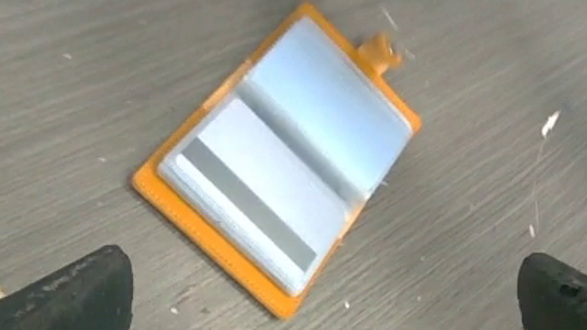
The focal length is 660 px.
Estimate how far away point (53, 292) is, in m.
0.11
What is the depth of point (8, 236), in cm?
27.7
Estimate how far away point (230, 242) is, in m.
0.32
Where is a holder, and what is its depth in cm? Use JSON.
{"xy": [283, 159], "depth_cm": 34.3}
